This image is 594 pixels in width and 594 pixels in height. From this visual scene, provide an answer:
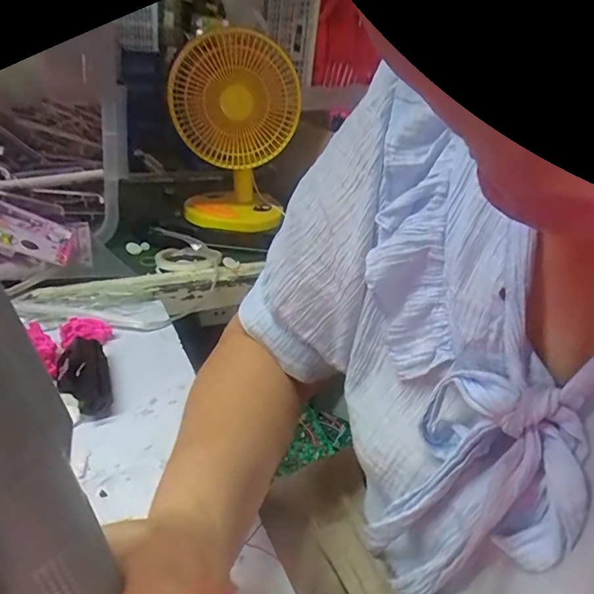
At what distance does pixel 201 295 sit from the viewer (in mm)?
667

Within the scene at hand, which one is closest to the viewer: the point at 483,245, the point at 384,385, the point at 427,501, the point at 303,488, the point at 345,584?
the point at 483,245

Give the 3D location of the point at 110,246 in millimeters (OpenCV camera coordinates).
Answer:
(-305, -83, 775)

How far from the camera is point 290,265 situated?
0.327 meters

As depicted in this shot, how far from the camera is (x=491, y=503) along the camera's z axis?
0.212 meters

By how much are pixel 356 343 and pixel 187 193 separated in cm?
82.9

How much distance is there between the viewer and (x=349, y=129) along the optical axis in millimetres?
304

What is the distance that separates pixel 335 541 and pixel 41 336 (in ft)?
1.159

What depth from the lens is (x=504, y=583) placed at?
22.7 cm

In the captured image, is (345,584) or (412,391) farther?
(345,584)

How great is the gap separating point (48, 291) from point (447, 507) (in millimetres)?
556

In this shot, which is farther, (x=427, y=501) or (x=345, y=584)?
(x=345, y=584)

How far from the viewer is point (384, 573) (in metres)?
0.392

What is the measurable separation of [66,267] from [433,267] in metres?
0.543

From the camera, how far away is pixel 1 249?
56.5 cm

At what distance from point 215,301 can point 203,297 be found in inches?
0.84

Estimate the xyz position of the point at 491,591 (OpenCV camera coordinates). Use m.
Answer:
(0.097, 0.146, 0.235)

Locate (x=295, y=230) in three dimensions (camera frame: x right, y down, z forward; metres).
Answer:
(-0.001, -0.046, 0.329)

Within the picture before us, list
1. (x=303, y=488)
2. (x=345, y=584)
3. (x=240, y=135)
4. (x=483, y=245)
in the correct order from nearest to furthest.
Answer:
1. (x=483, y=245)
2. (x=345, y=584)
3. (x=303, y=488)
4. (x=240, y=135)

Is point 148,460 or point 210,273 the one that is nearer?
point 148,460

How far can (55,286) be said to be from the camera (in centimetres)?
62.1

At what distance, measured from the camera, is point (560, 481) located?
19.4cm

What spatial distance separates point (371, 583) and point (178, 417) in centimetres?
22.5
